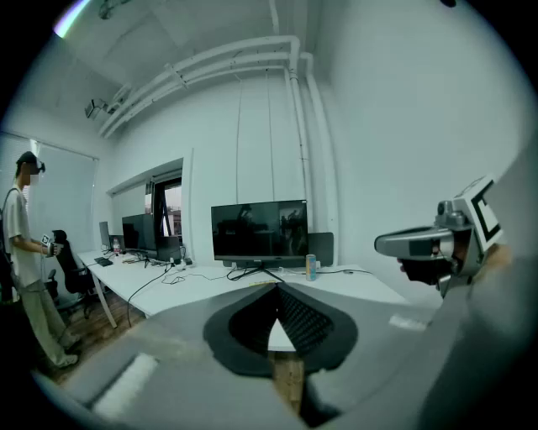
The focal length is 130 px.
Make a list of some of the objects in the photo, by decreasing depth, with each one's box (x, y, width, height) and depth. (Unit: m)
- black computer monitor: [156, 236, 30, 26], 0.938 m
- black computer monitor: [212, 201, 97, 61], 0.741 m
- blue beverage can: [306, 254, 10, 27], 0.642 m

